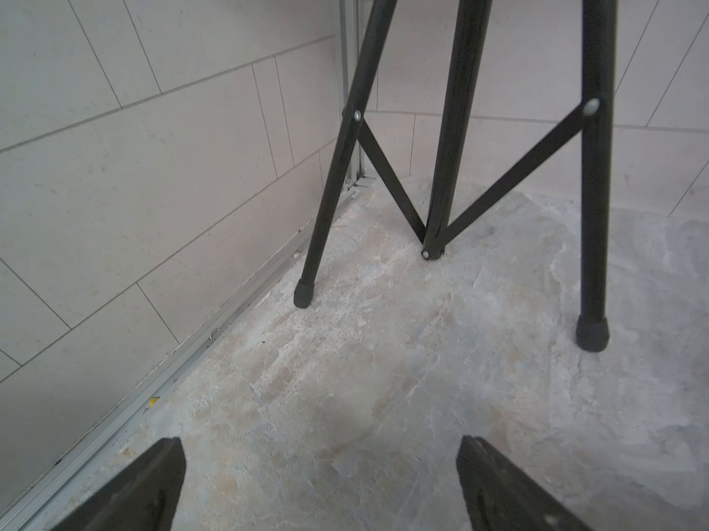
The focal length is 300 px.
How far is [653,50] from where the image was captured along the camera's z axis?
0.322m

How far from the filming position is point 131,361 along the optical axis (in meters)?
0.260

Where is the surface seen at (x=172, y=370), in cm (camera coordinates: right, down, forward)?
(-16.8, 9.0, 25.3)

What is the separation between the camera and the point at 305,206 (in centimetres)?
44.3

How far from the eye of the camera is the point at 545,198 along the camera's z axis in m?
0.390

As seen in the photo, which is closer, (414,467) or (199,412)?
(414,467)

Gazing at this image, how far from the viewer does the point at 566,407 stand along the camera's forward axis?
0.679 feet

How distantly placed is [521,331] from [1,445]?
40.6 cm

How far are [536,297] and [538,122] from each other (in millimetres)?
226

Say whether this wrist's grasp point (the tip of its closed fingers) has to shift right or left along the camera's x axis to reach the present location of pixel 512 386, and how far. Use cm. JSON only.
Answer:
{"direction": "right", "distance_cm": 11.9}

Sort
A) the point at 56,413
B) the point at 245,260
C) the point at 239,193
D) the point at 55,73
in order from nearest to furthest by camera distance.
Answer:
1. the point at 55,73
2. the point at 56,413
3. the point at 239,193
4. the point at 245,260

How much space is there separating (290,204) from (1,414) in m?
0.334

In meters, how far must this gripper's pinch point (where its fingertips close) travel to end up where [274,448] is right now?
0.121

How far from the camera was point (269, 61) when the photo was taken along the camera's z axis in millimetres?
325

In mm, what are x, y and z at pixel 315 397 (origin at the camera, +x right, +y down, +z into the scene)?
(-30, 92, 214)

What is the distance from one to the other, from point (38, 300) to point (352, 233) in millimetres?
287

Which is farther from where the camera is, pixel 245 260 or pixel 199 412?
pixel 245 260

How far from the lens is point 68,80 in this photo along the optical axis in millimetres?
183

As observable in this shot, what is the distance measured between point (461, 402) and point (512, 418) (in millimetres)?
31

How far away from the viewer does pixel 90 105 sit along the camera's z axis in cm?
19.5

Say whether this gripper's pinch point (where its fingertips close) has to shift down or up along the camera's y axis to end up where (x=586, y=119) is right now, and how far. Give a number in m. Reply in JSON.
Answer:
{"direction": "up", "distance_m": 0.128}

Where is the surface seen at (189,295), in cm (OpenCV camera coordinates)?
(-18.0, 3.1, 30.3)

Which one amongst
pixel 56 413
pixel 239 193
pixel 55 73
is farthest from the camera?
pixel 239 193

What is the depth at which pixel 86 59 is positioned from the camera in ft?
0.619

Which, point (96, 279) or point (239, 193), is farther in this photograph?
point (239, 193)

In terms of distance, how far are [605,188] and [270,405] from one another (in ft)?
0.817

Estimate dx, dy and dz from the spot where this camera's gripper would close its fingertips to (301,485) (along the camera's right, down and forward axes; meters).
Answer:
(-0.022, 0.071, 0.080)
